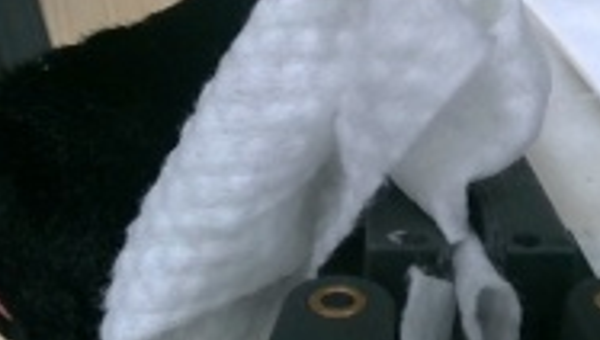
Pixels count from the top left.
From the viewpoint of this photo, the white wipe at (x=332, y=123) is 9 cm away.
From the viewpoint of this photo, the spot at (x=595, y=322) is 7 cm away.
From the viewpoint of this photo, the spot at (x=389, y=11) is 9 cm away.
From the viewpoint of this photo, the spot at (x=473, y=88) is 9 cm away.
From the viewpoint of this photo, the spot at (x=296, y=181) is 9 cm away.
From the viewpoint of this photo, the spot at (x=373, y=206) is 9 cm away.
